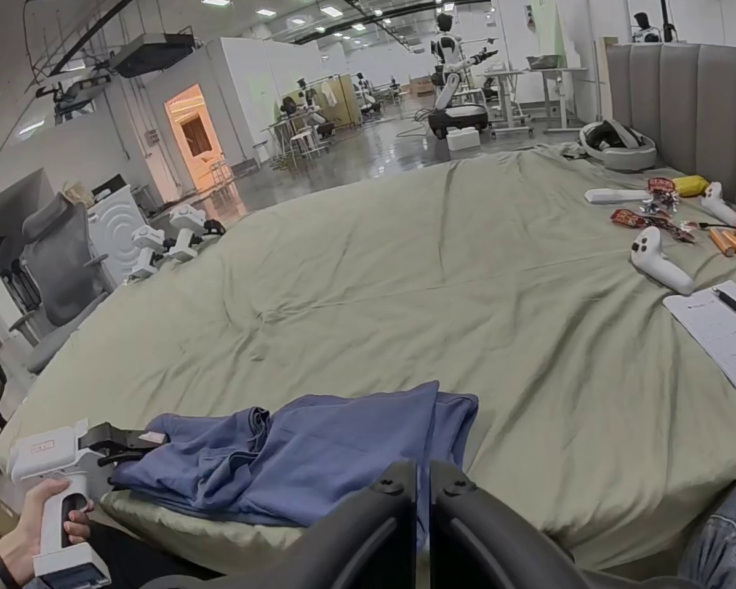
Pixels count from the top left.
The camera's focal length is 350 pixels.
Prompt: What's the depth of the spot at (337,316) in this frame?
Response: The spot at (337,316) has a depth from the camera of 0.53 m.

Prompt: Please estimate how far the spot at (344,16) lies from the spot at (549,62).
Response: The segment joining the spot at (344,16) and the spot at (549,62) has a length of 4.99 m.

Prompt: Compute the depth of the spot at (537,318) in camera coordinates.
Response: The camera depth at the spot at (537,318) is 0.40 m.

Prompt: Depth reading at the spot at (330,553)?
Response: In camera coordinates, the spot at (330,553) has a depth of 0.06 m.

